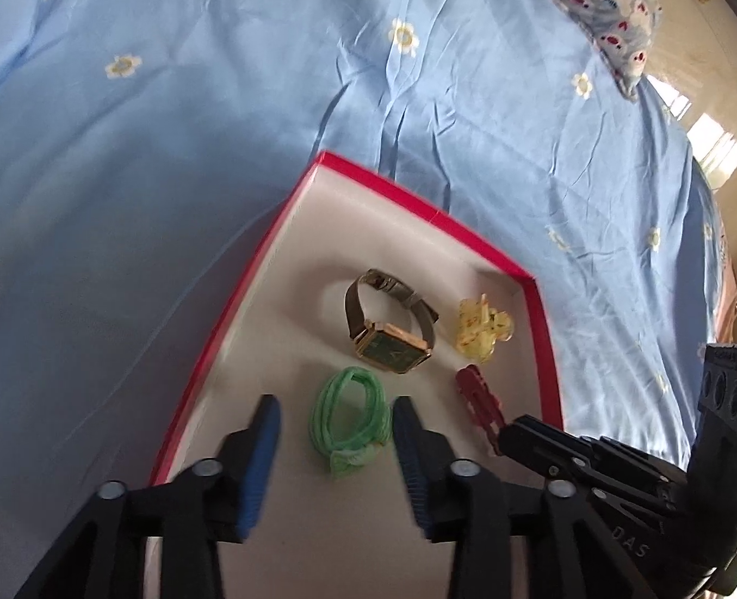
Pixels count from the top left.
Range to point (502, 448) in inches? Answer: 6.2 in
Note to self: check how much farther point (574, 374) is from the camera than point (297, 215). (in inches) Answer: 2.5 in
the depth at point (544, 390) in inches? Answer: 8.3 in
